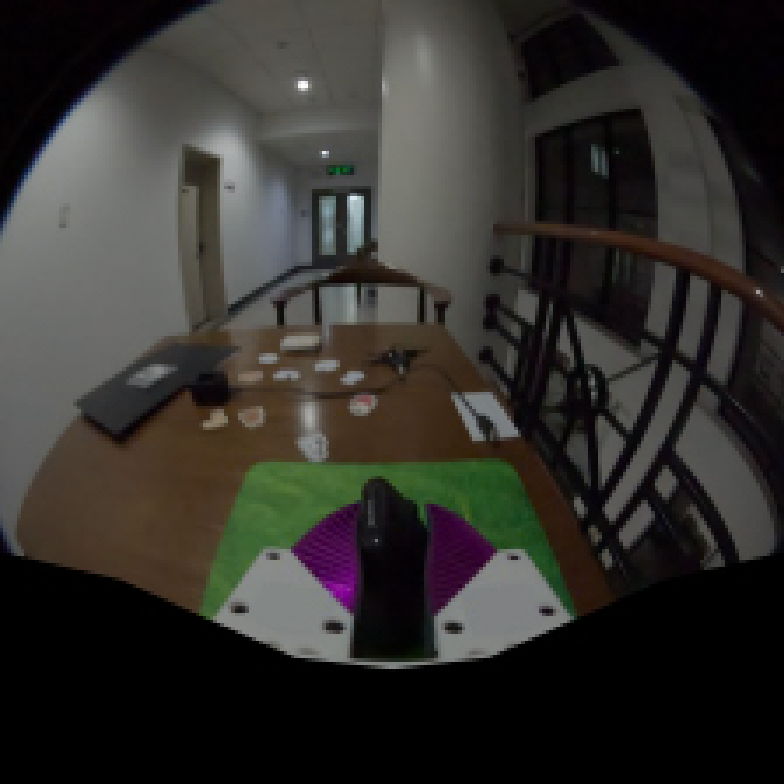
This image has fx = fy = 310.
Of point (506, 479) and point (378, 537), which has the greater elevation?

Point (378, 537).

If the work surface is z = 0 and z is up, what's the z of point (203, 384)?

30 millimetres.

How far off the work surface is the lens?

205 millimetres.

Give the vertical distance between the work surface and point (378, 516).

101 millimetres.

